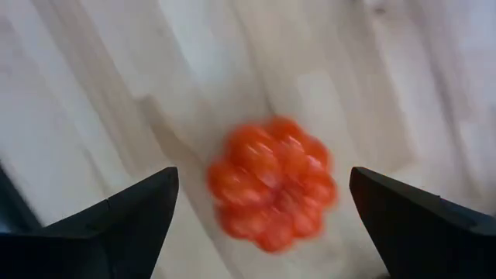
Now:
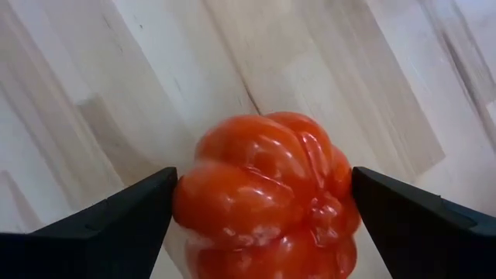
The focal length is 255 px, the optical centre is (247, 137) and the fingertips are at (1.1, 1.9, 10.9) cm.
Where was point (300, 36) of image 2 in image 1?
[314, 55]
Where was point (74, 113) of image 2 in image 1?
[133, 106]
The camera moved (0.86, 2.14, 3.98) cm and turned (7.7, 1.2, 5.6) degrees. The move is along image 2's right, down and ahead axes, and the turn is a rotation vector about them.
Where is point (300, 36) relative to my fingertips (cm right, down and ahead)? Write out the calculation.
Same point in image 1: (314, 55)
Lens distortion: small
With the camera's turn undone = (314, 55) rotated by (-7.7, -1.2, -5.6) degrees = (300, 86)
Shift in y = 86 - 36 = 50 px
Pixels from centre = 86 - 137 = -51 px
Depth = (focal length * move down - pixels from centre * move ahead) / shift = (255 * 2.14 - (-51) * 3.98) / 50 = (545.7 - (-202.98)) / 50 = 748.68 / 50 = 15.0 cm
Right of the camera = (x - centre x) * depth / focal length = (300 - 247) * 15.0 / 255 = 3.1 cm
Down from the camera = (y - centre y) * depth / focal length = (36 - 137) * 15.0 / 255 = -5.9 cm
From the fingertips = (right, down, depth) - fingertips = (3.1, -5.9, 15.0) - (1.1, 1.9, 10.9) = (2.0, -7.8, 4.1) cm
Between the fingers? no
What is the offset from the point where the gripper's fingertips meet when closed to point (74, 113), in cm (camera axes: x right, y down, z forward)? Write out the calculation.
Same point in image 1: (133, 106)
Lens distortion: small
With the camera's turn undone = (133, 106) rotated by (-7.7, -1.2, -5.6) degrees = (126, 152)
Shift in x = 126 - 74 = 52 px
Pixels from centre = 126 - 247 = -121 px
Depth = (focal length * move right - pixels from centre * move ahead) / shift = (255 * 0.86 - (-121) * 3.98) / 52 = (219.3 - (-481.58)) / 52 = 700.88 / 52 = 13.5 cm
Right of the camera = (x - centre x) * depth / focal length = (74 - 247) * 13.5 / 255 = -9.2 cm
Down from the camera = (y - centre y) * depth / focal length = (113 - 137) * 13.5 / 255 = -1.3 cm
From the fingertips = (right, down, depth) - fingertips = (-9.2, -1.3, 13.5) - (1.1, 1.9, 10.9) = (-10.3, -3.2, 2.6) cm
Between the fingers? no
